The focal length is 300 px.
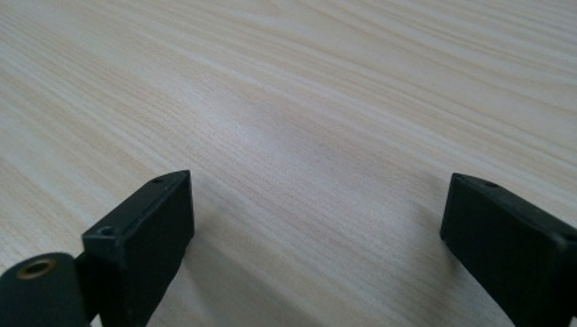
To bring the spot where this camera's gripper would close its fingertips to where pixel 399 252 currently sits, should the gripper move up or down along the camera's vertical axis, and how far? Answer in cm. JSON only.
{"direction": "down", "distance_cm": 2.4}

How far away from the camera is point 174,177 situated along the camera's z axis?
0.260ft

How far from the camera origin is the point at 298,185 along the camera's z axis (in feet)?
0.361

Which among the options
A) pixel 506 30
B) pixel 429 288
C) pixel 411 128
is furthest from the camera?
pixel 506 30

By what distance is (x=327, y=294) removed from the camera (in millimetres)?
93

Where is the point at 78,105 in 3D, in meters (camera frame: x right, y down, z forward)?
(-0.091, -0.025, 0.127)

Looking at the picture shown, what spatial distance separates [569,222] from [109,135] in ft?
0.576

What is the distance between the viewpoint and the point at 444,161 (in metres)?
0.115

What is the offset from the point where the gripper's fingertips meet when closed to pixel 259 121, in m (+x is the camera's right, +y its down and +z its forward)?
(-0.021, -0.024, 0.011)

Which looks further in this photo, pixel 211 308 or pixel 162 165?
pixel 162 165

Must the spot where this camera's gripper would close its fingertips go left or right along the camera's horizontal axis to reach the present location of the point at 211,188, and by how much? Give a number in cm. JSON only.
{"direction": "left", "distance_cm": 3.7}

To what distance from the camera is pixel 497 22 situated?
0.503 ft

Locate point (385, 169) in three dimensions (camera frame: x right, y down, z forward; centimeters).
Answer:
(3.7, 0.2, 11.3)

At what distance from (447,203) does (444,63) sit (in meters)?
0.083

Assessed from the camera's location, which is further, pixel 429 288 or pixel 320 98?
pixel 320 98

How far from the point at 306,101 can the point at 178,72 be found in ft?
0.200

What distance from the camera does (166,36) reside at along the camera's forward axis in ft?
0.486

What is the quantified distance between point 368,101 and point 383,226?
55 mm

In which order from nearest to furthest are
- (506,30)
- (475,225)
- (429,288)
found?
(475,225) < (429,288) < (506,30)

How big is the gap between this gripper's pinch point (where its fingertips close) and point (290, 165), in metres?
0.010

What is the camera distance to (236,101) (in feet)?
0.421

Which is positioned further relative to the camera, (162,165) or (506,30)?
(506,30)

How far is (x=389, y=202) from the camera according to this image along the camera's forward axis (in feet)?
0.353

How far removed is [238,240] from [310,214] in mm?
27

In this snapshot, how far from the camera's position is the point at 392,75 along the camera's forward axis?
136 mm

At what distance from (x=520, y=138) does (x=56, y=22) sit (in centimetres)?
22.7

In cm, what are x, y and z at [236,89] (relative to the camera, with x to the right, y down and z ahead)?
(-2.3, -3.3, 13.2)
